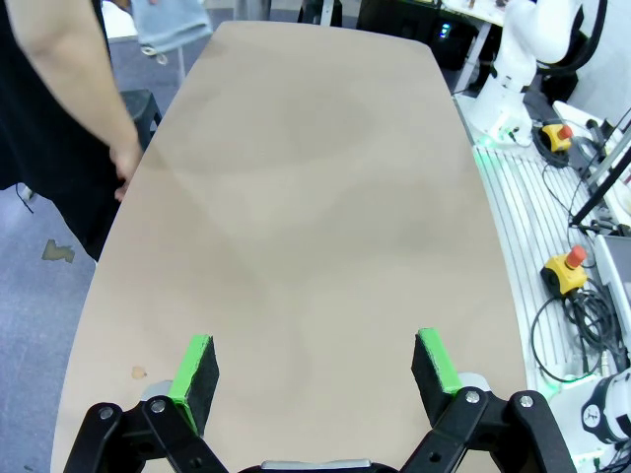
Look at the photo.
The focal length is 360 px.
### For the log: distance between the point at column 415, row 416 and the point at column 354, row 391? (Unit: metres)
0.080

### The point at column 511, row 237 or the point at column 88, row 351, which one's closer?
point at column 88, row 351

### What distance separates the point at column 115, row 18 from the camera? (Unit: metres)
2.222

### What's the camera's distance to the point at column 354, row 391? (Unit: metres)
0.384

